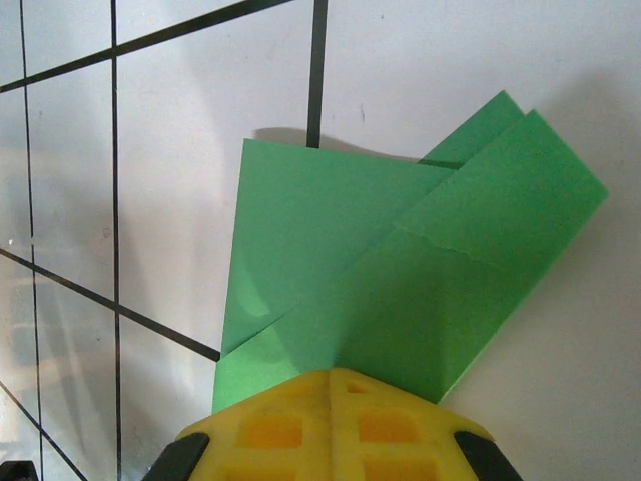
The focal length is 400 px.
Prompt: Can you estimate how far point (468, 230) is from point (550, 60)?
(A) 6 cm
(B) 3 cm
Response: B

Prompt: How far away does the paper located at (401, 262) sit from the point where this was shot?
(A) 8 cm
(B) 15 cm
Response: A

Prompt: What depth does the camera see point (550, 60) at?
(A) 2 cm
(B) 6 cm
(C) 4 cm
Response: B

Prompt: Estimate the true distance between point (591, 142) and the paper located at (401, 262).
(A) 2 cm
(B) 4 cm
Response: B

